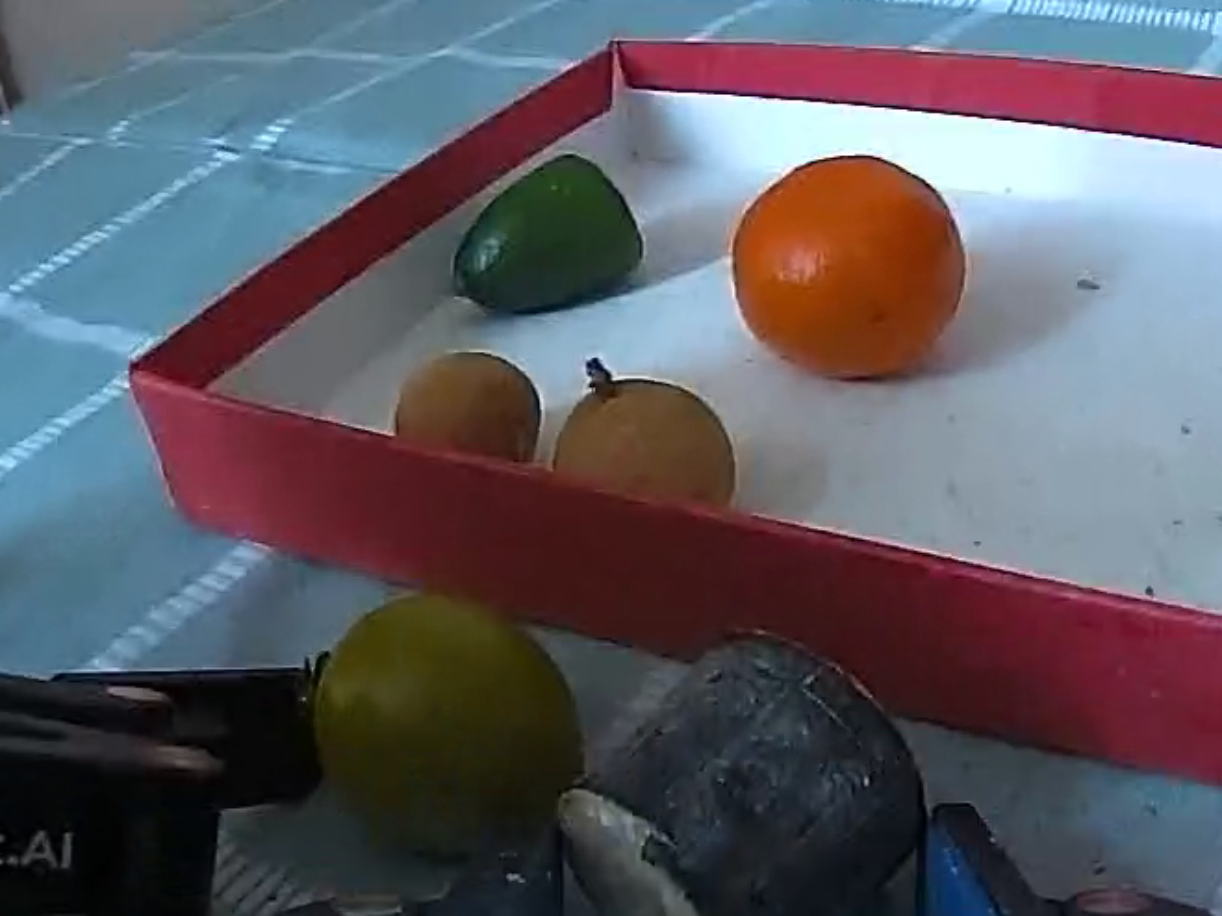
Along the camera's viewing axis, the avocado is 287 millimetres out.
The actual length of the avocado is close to 41 millimetres.
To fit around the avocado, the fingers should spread 29 millimetres.
